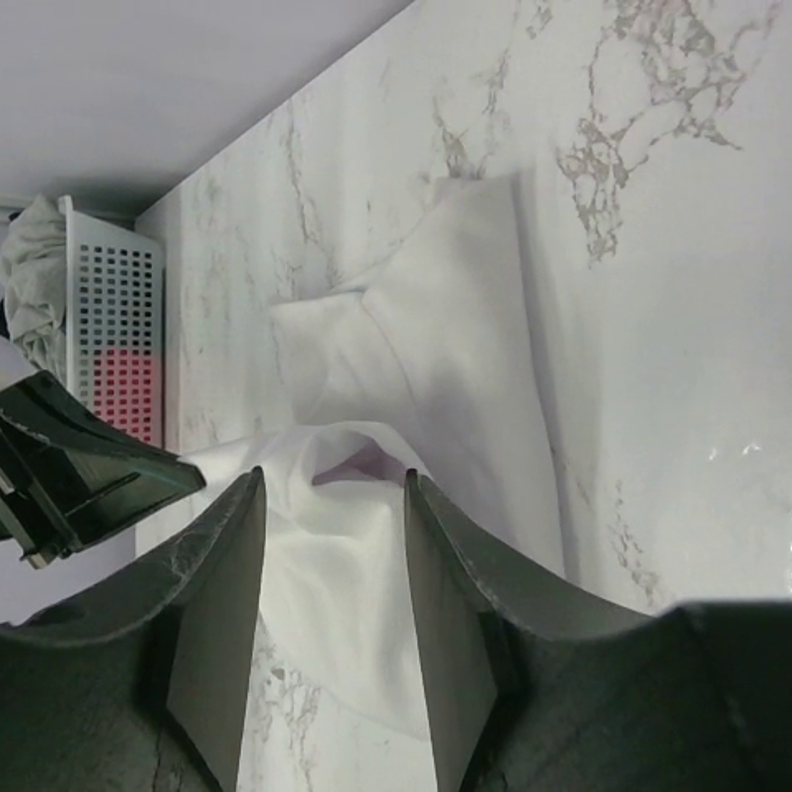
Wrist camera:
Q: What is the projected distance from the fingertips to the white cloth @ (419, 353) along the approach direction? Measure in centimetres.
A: 12.2
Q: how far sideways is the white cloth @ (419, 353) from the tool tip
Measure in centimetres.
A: 3.8 right
